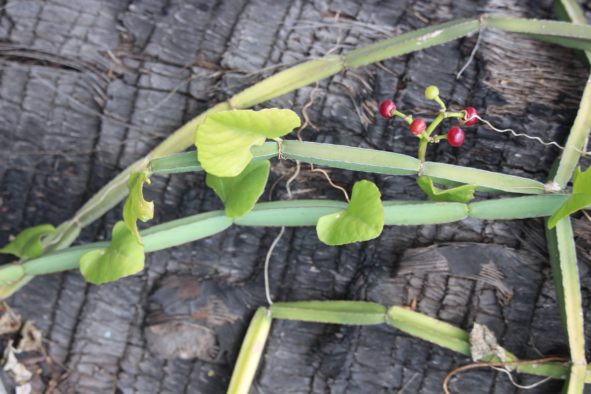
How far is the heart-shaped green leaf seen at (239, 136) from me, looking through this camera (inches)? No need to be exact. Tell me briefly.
The camera sees the heart-shaped green leaf seen at (239, 136) at a depth of 14 inches.
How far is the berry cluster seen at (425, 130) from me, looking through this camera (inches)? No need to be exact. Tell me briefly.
The camera sees the berry cluster seen at (425, 130) at a depth of 14 inches.
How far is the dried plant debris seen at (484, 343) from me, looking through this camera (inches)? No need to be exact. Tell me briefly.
The camera sees the dried plant debris seen at (484, 343) at a depth of 16 inches.
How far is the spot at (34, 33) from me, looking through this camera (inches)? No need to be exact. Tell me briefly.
The camera sees the spot at (34, 33) at a depth of 19 inches.
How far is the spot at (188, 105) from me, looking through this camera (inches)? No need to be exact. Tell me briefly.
The camera sees the spot at (188, 105) at a depth of 18 inches.
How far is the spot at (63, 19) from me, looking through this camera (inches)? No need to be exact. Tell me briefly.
The camera sees the spot at (63, 19) at a depth of 19 inches.
